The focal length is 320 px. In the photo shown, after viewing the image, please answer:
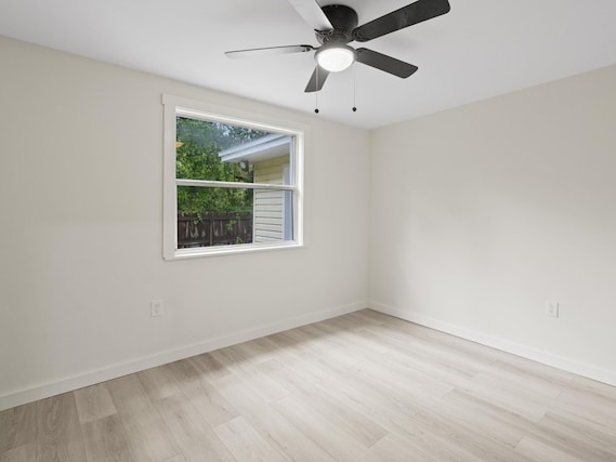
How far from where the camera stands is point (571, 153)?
2.51m

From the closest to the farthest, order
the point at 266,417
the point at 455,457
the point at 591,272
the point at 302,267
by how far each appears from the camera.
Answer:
the point at 455,457 < the point at 266,417 < the point at 591,272 < the point at 302,267

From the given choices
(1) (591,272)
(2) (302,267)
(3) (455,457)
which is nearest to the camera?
(3) (455,457)

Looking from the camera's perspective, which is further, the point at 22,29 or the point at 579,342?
the point at 579,342

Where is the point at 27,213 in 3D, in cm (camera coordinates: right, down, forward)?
(-184, -11, 222)

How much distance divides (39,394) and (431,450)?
2516 millimetres

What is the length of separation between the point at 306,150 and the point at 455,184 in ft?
5.36

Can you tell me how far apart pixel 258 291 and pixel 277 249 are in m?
0.48

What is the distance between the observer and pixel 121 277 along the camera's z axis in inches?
100

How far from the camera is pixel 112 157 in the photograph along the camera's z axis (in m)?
2.50

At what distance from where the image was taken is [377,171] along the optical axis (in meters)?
4.17

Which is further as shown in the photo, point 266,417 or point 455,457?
point 266,417

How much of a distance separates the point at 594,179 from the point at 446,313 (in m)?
1.79

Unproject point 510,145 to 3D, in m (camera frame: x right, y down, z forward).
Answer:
(1.86, -0.78, 2.88)

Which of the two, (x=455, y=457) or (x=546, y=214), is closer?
(x=455, y=457)

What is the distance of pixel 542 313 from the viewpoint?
2.68 meters

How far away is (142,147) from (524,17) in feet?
8.97

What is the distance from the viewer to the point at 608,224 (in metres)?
2.34

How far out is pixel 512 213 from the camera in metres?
2.87

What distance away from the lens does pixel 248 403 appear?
2.17m

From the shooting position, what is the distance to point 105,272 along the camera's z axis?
2.48 meters

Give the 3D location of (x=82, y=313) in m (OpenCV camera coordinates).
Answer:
(-1.62, 0.59, 2.40)

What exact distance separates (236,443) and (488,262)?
262cm
